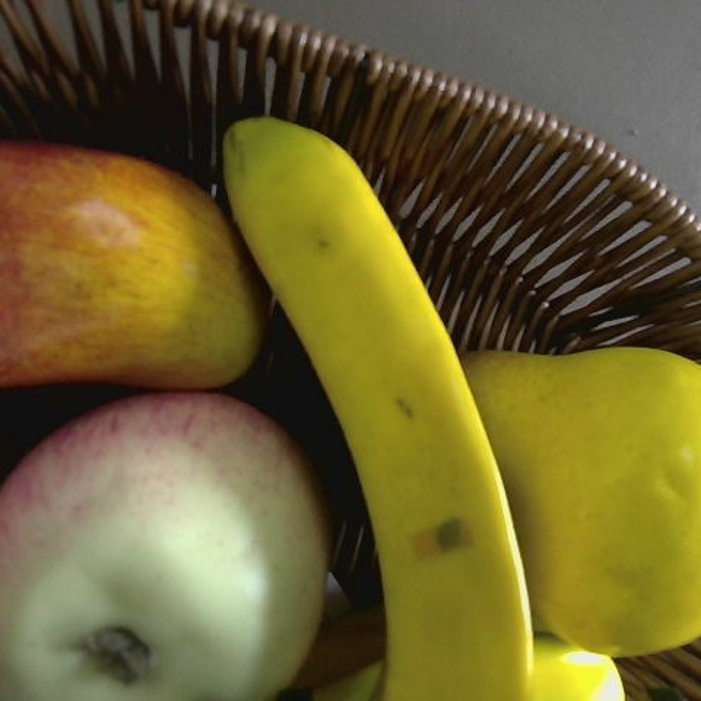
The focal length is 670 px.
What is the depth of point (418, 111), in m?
0.16
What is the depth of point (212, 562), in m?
0.13
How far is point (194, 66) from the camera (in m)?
0.15
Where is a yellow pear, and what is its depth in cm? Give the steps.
Location: (631, 497)
Edges: (598, 351), (681, 645)
Span in pixels = √((681 − 598)² + (645 − 351)²) = 305 px
Real span ≈ 7.1 cm
Distance = focal length × real span ÷ span in pixels = 670 × 7.1 ÷ 305 = 15.6 cm
